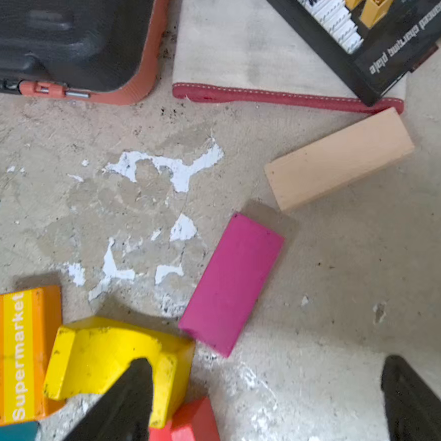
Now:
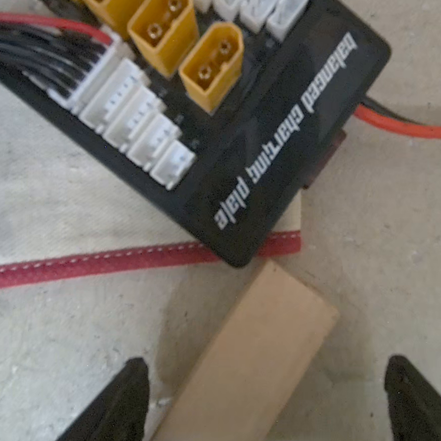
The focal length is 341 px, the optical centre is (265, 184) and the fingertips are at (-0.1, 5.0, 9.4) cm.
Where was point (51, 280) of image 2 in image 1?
[271, 102]
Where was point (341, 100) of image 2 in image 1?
[438, 28]
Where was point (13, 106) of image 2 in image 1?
[268, 18]
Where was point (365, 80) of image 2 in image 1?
out of view
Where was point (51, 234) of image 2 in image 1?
[275, 80]
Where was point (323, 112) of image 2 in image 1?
[428, 32]
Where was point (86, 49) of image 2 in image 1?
out of view
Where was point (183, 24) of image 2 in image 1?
out of view
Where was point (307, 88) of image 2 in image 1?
[422, 18]
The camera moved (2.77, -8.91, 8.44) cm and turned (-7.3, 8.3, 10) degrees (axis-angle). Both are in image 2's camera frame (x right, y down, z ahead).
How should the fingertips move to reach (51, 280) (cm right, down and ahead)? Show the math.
Match in image 1: (271, 102)
Lens distortion: small
Corrected for the turn = (271, 102) rotated by (7.3, -8.3, -10) degrees = (202, 58)
Shift in y = 58 - 280 = -222 px
Pixels from centre = 58 - 184 = -126 px
Depth = (focal length × move down - pixels from centre × move ahead) / shift = (341 × (-8.91) - (-126) × 8.44) / (-222) = (-3038.31 - (-1063.44)) / (-222) = -1974.87 / (-222) = 8.9 cm
Right of the camera = (x - centre x) × depth / focal length = (51 - 265) × 8.9 / 341 = -5.6 cm
Down from the camera = (y - centre y) × depth / focal length = (280 - 184) × 8.9 / 341 = 2.5 cm
Offset = (right, down, depth) - fingertips = (-5.6, 2.5, 8.9) - (-0.1, 5.0, 9.4) = (-5.5, -2.5, -0.5) cm
Would closing now pinch that exact spot? no
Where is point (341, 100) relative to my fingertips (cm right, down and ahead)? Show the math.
Match in image 1: (438, 28)
Lens distortion: small, but non-square pixels can throw off triangulation
Depth by eye ≈ 8.6 cm
Right of the camera = (x - centre x) × depth / focal length = (341 - 265) × 8.6 / 341 = 1.9 cm
Down from the camera = (y - centre y) × depth / focal length = (100 - 184) × 8.6 / 341 = -2.1 cm
Offset = (right, down, depth) - fingertips = (1.9, -2.1, 8.6) - (-0.1, 5.0, 9.4) = (2.0, -7.1, -0.8) cm
Would closing now pinch that exact spot? no
